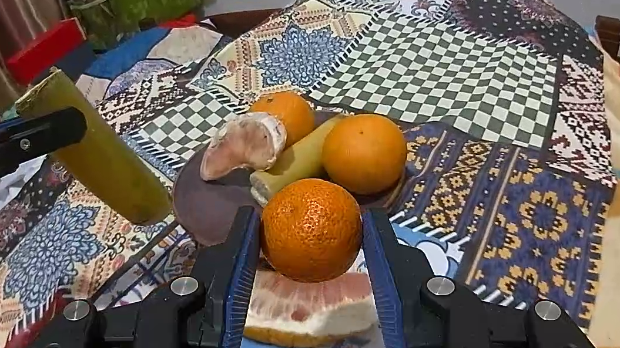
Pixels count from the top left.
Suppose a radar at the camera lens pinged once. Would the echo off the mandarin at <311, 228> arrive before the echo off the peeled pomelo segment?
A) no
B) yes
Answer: B
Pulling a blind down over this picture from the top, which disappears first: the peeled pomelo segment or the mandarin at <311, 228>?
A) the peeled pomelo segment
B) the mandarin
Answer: A
